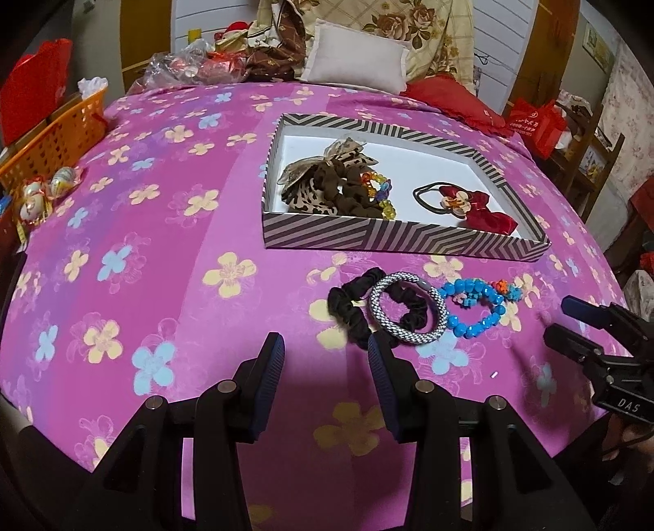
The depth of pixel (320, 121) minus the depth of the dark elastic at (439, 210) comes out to 2 in.
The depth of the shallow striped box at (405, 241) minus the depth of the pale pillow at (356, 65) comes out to -19 in.
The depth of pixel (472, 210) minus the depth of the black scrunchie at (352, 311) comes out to 3 in.
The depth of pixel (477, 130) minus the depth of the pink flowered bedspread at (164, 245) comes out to 16 in.
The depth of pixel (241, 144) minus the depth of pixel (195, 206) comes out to 3 in.
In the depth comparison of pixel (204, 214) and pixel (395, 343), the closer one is pixel (395, 343).
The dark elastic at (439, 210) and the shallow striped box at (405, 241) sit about 4 in from each other.
